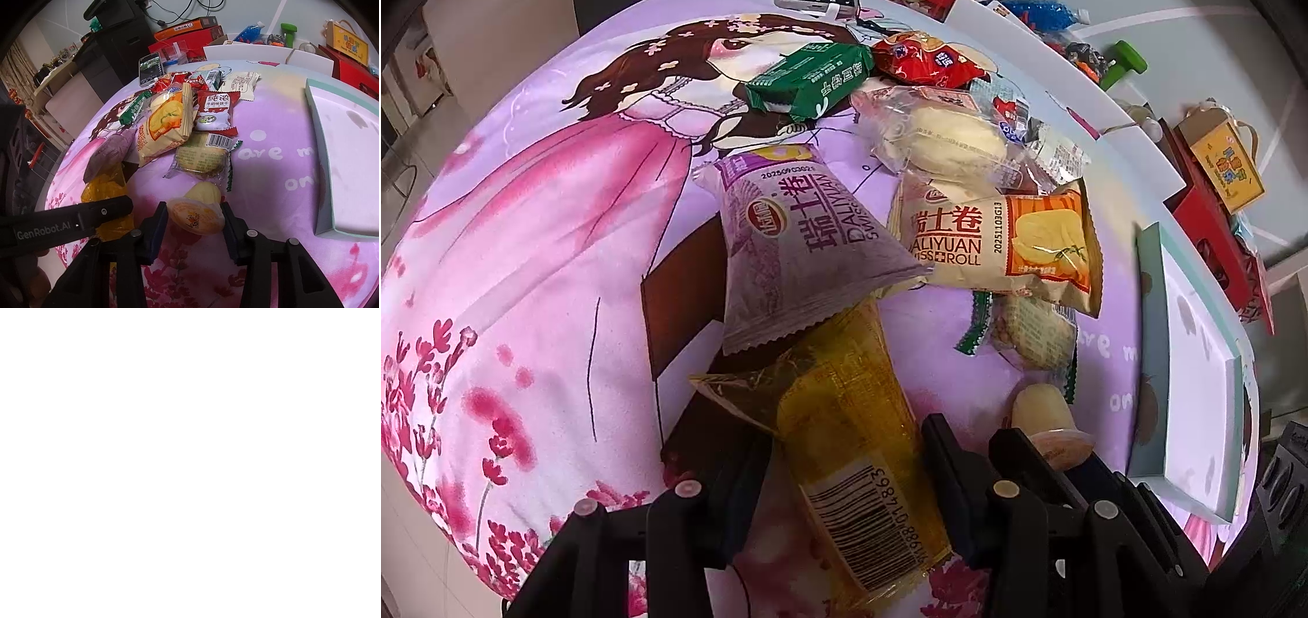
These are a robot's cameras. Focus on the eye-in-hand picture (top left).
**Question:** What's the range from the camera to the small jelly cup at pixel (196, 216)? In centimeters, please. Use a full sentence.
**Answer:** The small jelly cup at pixel (196, 216) has a depth from the camera of 10.2 cm.

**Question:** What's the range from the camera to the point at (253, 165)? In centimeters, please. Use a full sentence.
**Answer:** The point at (253, 165) has a depth from the camera of 14.0 cm.

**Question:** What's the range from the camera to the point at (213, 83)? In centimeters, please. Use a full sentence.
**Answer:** The point at (213, 83) has a depth from the camera of 21.8 cm.

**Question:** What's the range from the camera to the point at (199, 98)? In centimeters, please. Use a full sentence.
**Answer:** The point at (199, 98) has a depth from the camera of 18.8 cm.

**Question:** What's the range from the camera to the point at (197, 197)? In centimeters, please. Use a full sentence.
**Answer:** The point at (197, 197) has a depth from the camera of 11.5 cm.

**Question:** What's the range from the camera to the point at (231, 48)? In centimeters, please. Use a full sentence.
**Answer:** The point at (231, 48) has a depth from the camera of 31.4 cm.

